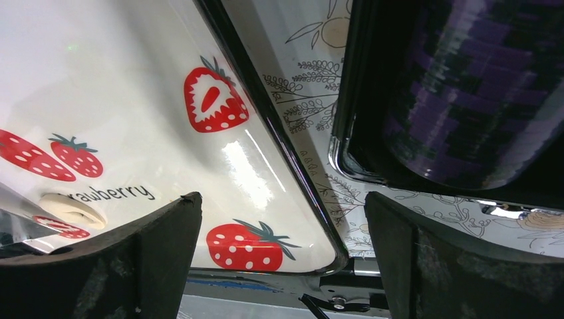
is the point at (389, 218) more distant from the lens than the point at (293, 203)
Yes or no?
Answer: no
Estimate the camera's range to the point at (427, 158). Use inches.
Answer: 2.8
If you measured from the camera, would the point at (233, 53) or the point at (41, 70) be closer?
Answer: point at (233, 53)
Q: distance between the point at (216, 52) and the point at (389, 218)? Use inches.
Answer: 3.7
